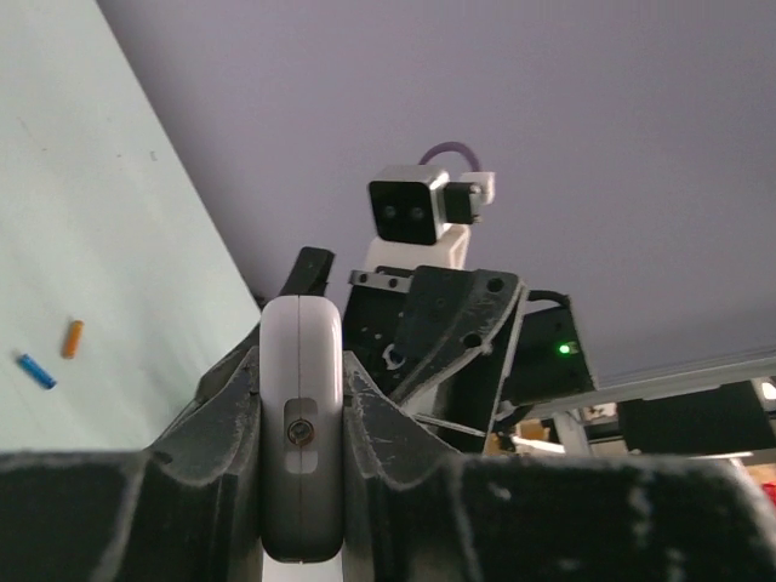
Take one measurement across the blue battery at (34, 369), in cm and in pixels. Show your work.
True span ~ 4.3 cm
Edges: (19, 357), (53, 386)
Span in pixels = sqrt((53 - 19)**2 + (386 - 357)**2) = 45 px
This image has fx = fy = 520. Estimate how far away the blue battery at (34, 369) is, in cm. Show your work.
Depth = focal length * true span / span in pixels = 520 * 4.3 / 45 = 49.7 cm
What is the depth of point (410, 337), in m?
0.273
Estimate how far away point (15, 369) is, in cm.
50.5
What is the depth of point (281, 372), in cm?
10.2
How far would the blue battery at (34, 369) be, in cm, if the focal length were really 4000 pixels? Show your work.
Depth = focal length * true span / span in pixels = 4000 * 4.3 / 45 = 382.2 cm
